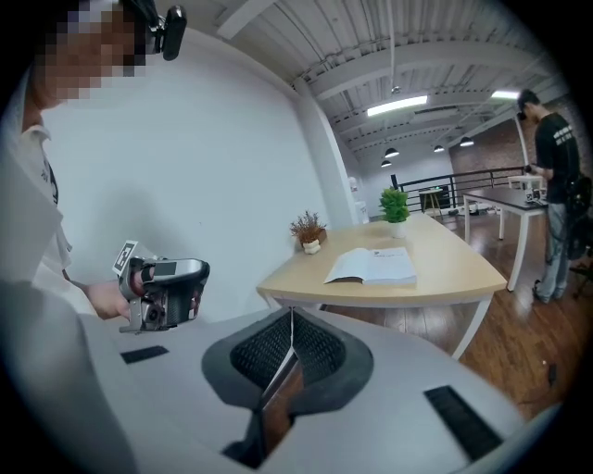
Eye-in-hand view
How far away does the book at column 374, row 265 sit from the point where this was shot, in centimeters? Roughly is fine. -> 52
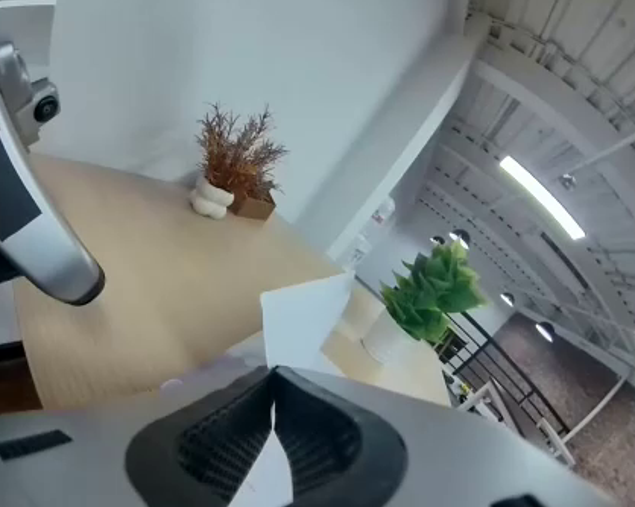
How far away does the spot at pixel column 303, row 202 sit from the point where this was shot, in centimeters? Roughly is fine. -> 140
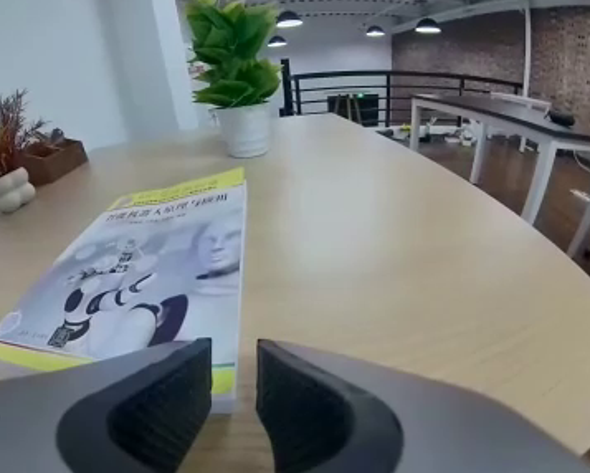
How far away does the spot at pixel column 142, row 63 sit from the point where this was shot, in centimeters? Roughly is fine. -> 101
